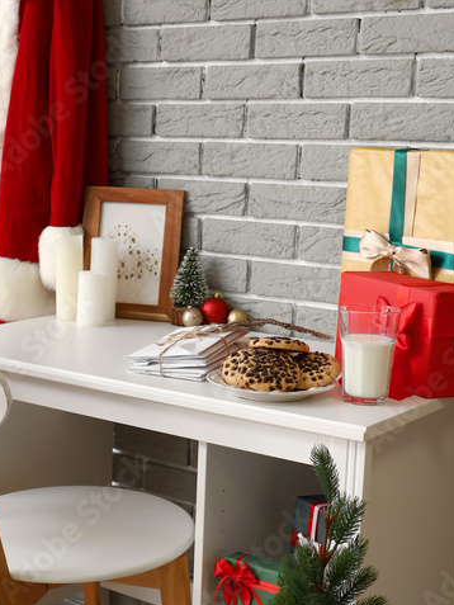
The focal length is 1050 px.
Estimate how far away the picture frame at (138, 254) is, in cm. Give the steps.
Edges: (132, 187), (132, 318)
Actual span ≈ 28.7 cm
Apparent span = 318 - 187 = 131 px
Depth = focal length · actual span / apparent span = 1050 · 28.7 / 131 = 230.0 cm
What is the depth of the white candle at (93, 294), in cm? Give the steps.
Edges: (93, 271), (93, 326)
Actual span ≈ 11.6 cm
Apparent span = 326 - 271 = 55 px
Depth = focal length · actual span / apparent span = 1050 · 11.6 / 55 = 221.5 cm
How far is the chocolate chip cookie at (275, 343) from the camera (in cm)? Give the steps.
Edges: (249, 340), (309, 347)
Actual span ≈ 9.9 cm
Apparent span = √((309 - 249)² + (347 - 340)²) = 60 px
Depth = focal length · actual span / apparent span = 1050 · 9.9 / 60 = 173.2 cm
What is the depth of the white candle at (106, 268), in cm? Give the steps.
Edges: (113, 238), (109, 318)
Actual span ≈ 16.5 cm
Apparent span = √((113 - 109)² + (318 - 238)²) = 80 px
Depth = focal length · actual span / apparent span = 1050 · 16.5 / 80 = 216.6 cm
